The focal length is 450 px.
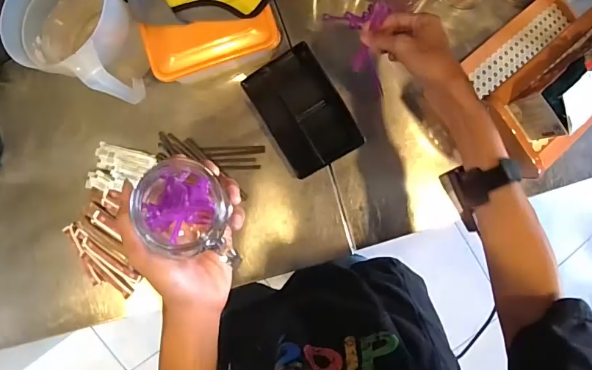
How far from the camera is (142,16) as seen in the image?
471 millimetres

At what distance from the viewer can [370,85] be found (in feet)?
2.04

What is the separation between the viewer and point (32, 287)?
2.031 ft

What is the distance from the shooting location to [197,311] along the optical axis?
1.134 feet

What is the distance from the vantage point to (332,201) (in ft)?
2.01

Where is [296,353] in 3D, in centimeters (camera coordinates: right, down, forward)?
(0.1, 16.0, 41.2)

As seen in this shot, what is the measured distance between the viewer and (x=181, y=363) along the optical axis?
344 millimetres

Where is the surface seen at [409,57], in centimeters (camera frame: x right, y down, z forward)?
(11.2, -12.8, 42.6)

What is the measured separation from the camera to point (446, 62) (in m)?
0.42

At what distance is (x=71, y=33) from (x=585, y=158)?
0.77m

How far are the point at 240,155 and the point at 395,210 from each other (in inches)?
8.87

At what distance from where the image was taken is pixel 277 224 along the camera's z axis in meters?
0.62

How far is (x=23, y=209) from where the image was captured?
62.1cm

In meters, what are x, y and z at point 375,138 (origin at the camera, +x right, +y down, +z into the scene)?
(0.109, -0.065, 0.613)
